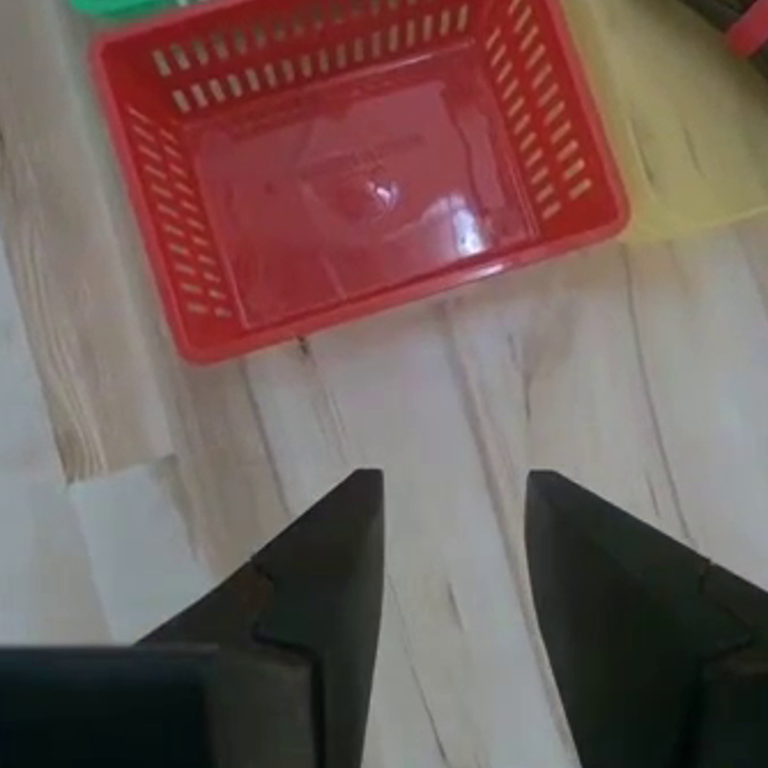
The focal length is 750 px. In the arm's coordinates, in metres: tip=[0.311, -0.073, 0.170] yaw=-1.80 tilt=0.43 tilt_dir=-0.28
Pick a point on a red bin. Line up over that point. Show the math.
Red bin: at (348, 169)
Spot straight below the gripper: (403, 447)
Error right in the picture ≈ -0.022 m
Error up in the picture ≈ 0.109 m
Picture right, in the arm's axes = (cos(yaw), sin(yaw)) = (cos(-1.80), sin(-1.80)) = (-0.227, -0.974)
Picture up, in the arm's axes = (-sin(yaw), cos(yaw)) = (0.974, -0.227)
Move = error right × picture right + error up × picture up = -0.022 × (-0.227, -0.974) + 0.109 × (0.974, -0.227) = (0.111, -0.003) m
Target = tip + move = (0.311, -0.073) + (0.111, -0.003) = (0.422, -0.076) m
Distance to move = √(0.111² + (-0.003)²) = 0.111 m
Lined up before moving (within 0.02 m)? 0.111 ≥ 0.02, so no
